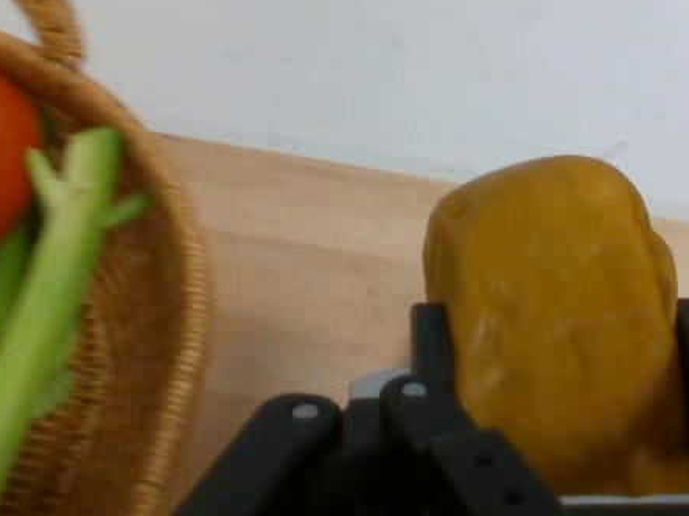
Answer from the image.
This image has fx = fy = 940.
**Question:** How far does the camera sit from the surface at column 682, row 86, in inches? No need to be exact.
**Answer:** Its depth is about 20 inches.

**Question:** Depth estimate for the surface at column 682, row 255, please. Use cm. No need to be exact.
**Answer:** Roughly 44 centimeters.

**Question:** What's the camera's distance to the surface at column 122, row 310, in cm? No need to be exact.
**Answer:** Estimated at 39 centimeters.

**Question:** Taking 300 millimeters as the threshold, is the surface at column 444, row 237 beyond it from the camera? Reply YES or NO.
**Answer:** NO.

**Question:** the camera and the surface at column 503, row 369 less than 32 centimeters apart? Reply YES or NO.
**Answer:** YES.

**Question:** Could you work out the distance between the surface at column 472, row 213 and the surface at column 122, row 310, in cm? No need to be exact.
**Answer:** They're about 24 centimeters apart.

